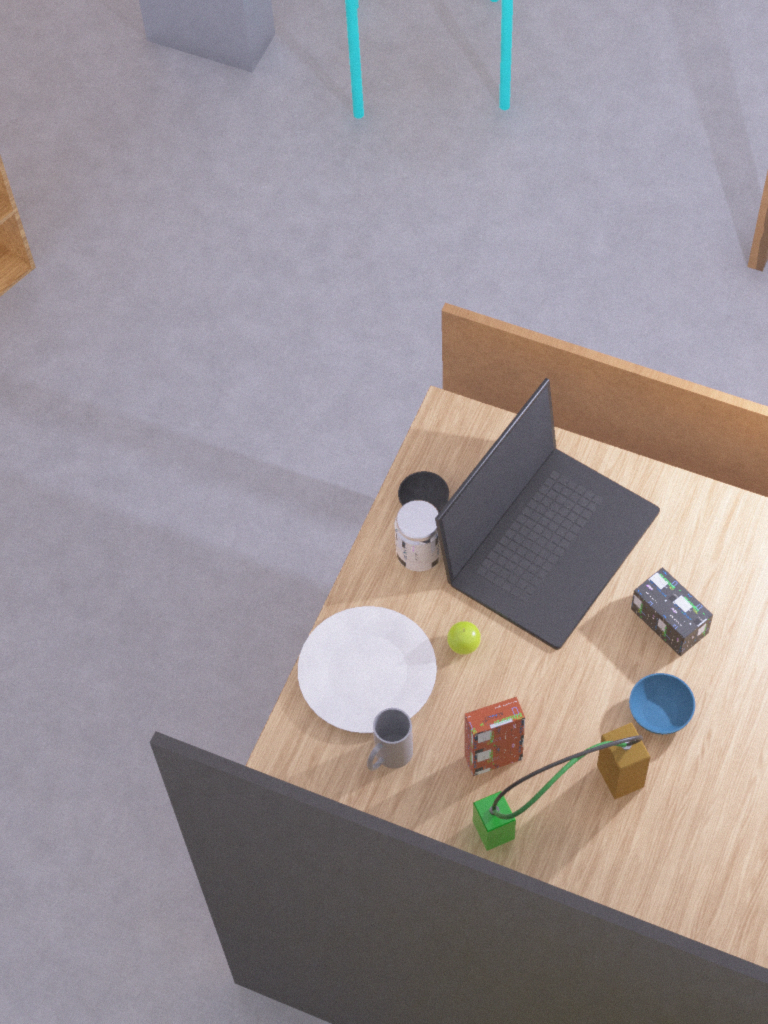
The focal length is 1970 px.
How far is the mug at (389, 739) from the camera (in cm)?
337.0
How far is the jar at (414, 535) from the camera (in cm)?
361.2
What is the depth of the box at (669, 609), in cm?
350.2
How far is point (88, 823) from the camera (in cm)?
417.4
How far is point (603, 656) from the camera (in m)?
3.526
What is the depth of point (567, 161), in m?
5.015
